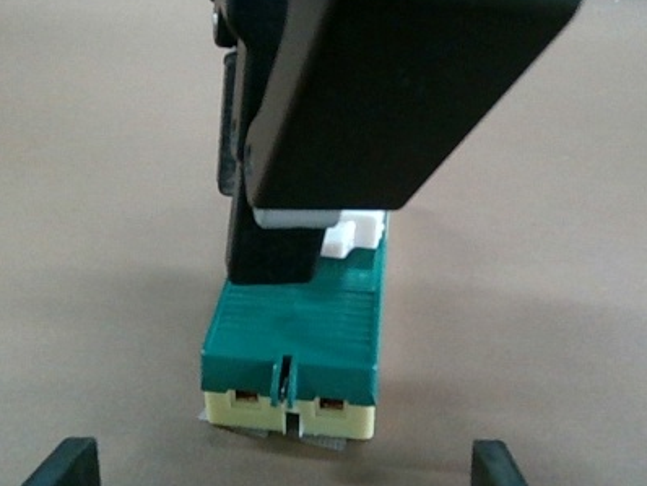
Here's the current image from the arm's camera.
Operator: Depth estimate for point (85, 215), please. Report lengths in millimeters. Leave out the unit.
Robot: 252
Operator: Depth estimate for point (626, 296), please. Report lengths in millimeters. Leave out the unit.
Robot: 212
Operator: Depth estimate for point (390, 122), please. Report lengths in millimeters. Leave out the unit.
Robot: 101
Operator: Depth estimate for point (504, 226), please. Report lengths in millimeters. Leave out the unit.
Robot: 246
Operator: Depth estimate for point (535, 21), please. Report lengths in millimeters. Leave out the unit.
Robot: 84
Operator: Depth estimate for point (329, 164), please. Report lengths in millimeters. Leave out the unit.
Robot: 110
